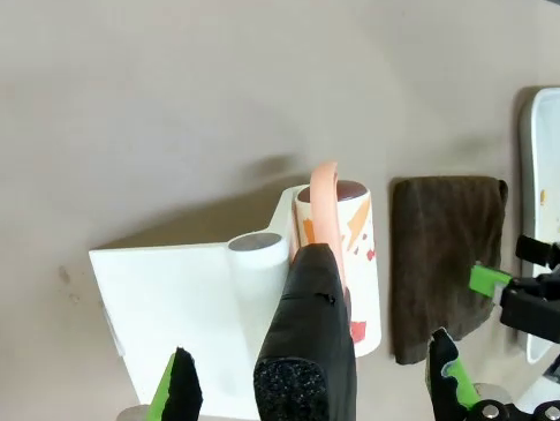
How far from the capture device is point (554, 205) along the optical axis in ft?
1.625

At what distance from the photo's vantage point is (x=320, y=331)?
0.368 ft

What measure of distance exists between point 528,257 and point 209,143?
0.327 metres

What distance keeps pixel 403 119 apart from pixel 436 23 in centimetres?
10.1

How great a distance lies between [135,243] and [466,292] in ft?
1.023

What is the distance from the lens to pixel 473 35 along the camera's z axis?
35.5 cm

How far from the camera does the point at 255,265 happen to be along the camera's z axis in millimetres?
162

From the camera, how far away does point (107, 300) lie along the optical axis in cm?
21.2

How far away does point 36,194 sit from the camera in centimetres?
18.9

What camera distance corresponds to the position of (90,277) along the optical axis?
0.686 ft

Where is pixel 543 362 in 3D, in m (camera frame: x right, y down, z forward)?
(0.449, 0.256, 0.579)

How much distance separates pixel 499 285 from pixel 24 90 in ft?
1.158

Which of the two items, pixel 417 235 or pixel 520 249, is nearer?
pixel 417 235

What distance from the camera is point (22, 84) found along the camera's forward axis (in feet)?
0.581

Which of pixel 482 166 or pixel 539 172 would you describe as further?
pixel 539 172

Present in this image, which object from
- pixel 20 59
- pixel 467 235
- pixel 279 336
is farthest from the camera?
pixel 467 235

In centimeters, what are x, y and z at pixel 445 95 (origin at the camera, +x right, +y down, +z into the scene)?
(14.6, -10.2, 33.9)

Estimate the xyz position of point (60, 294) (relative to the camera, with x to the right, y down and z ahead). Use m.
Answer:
(-0.118, 0.045, 0.201)

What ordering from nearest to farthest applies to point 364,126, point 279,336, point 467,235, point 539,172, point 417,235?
point 279,336 < point 364,126 < point 417,235 < point 467,235 < point 539,172

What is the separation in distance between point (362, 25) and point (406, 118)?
8.1 centimetres

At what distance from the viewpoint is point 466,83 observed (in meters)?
0.355

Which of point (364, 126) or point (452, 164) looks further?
point (452, 164)

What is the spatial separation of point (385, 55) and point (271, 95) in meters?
0.107
